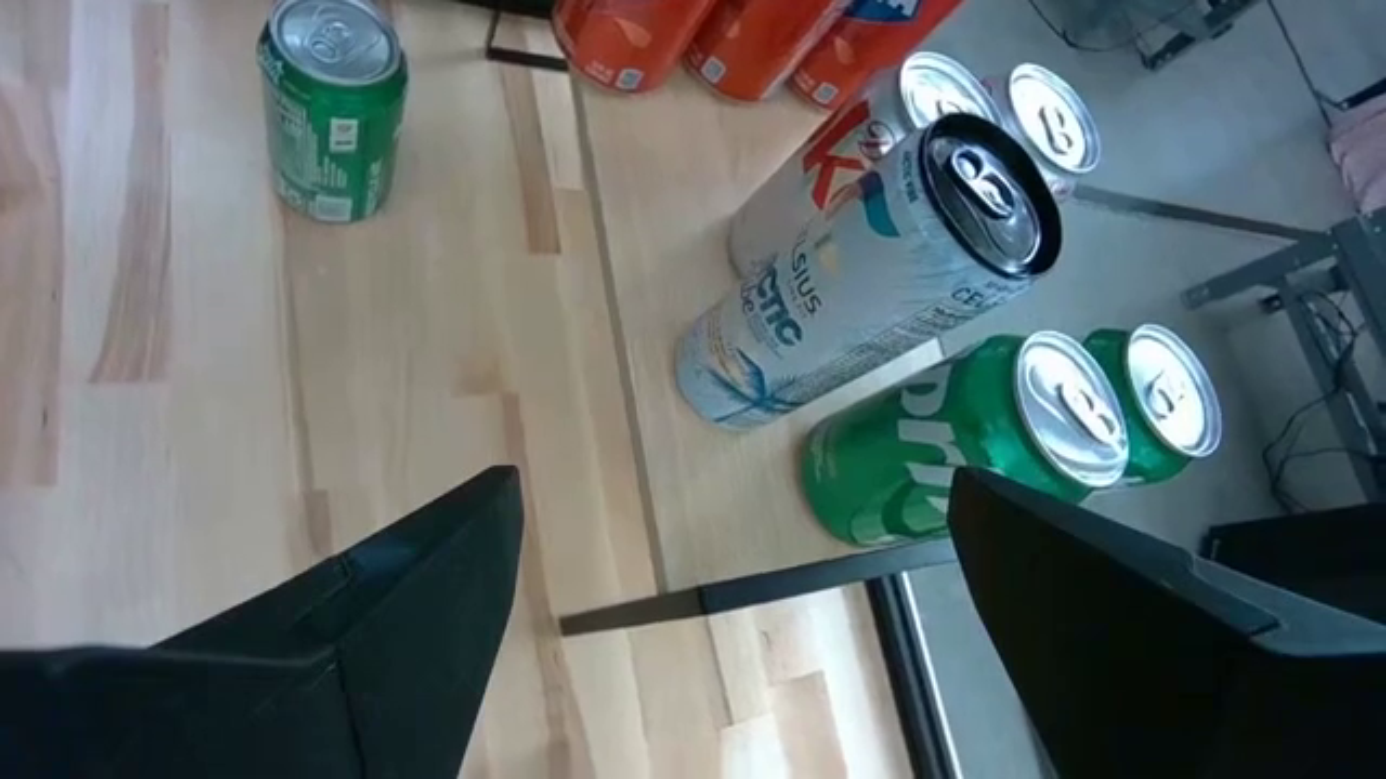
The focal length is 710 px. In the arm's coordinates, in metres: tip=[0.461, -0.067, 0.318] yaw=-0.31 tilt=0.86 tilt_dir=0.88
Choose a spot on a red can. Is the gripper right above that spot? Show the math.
Red can: pixel (826, 72)
Where the gripper would land: (470, 638)
Error right in the picture ≈ 0.130 m
Error up in the picture ≈ 0.287 m
Picture right, in the arm's axes = (cos(yaw), sin(yaw)) = (cos(-0.31), sin(-0.31)) = (0.952, -0.305)
Picture up, in the arm's axes = (-sin(yaw), cos(yaw)) = (0.305, 0.952)
Move = error right · picture right + error up · picture up = 0.130 · (0.952, -0.305) + 0.287 · (0.305, 0.952) = (0.211, 0.234) m
Goal = tip + move = (0.461, -0.067) + (0.211, 0.234) = (0.672, 0.167) m
Distance to move = √(0.211² + 0.234²) = 0.315 m
Lined up (within 0.02 m)? 0.315 ≥ 0.02, so no
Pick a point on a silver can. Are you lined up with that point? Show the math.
Silver can: pixel (925, 89)
Where the gripper would land: (470, 638)
Error right in the picture ≈ 0.106 m
Error up in the picture ≈ 0.180 m
Picture right, in the arm's axes = (cos(yaw), sin(yaw)) = (cos(-0.31), sin(-0.31)) = (0.952, -0.305)
Picture up, in the arm's axes = (-sin(yaw), cos(yaw)) = (0.305, 0.952)
Move = error right · picture right + error up · picture up = 0.106 · (0.952, -0.305) + 0.180 · (0.305, 0.952) = (0.156, 0.139) m
Goal = tip + move = (0.461, -0.067) + (0.156, 0.139) = (0.617, 0.072) m
Distance to move = √(0.156² + 0.139²) = 0.209 m
Lined up (within 0.02 m)? 0.209 ≥ 0.02, so no
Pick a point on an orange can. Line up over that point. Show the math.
Orange can: pixel (622, 35)
Where the gripper would land: (470, 638)
Error right in the picture ≈ 0.008 m
Error up in the picture ≈ 0.243 m
Picture right, in the arm's axes = (cos(yaw), sin(yaw)) = (cos(-0.31), sin(-0.31)) = (0.952, -0.305)
Picture up, in the arm's axes = (-sin(yaw), cos(yaw)) = (0.305, 0.952)
Move = error right · picture right + error up · picture up = 0.008 · (0.952, -0.305) + 0.243 · (0.305, 0.952) = (0.082, 0.229) m
Goal = tip + move = (0.461, -0.067) + (0.082, 0.229) = (0.543, 0.162) m
Distance to move = √(0.082² + 0.229²) = 0.243 m
Lined up before moving (within 0.02 m)? 0.243 ≥ 0.02, so no
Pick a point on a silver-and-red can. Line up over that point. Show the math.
Silver-and-red can: pixel (1047, 117)
Where the gripper would land: (470, 638)
Error right in the picture ≈ 0.175 m
Error up in the picture ≈ 0.195 m
Picture right, in the arm's axes = (cos(yaw), sin(yaw)) = (cos(-0.31), sin(-0.31)) = (0.952, -0.305)
Picture up, in the arm's axes = (-sin(yaw), cos(yaw)) = (0.305, 0.952)
Move = error right · picture right + error up · picture up = 0.175 · (0.952, -0.305) + 0.195 · (0.305, 0.952) = (0.226, 0.132) m
Goal = tip + move = (0.461, -0.067) + (0.226, 0.132) = (0.687, 0.065) m
Distance to move = √(0.226² + 0.132²) = 0.262 m
Lined up before moving (within 0.02 m)? 0.262 ≥ 0.02, so no
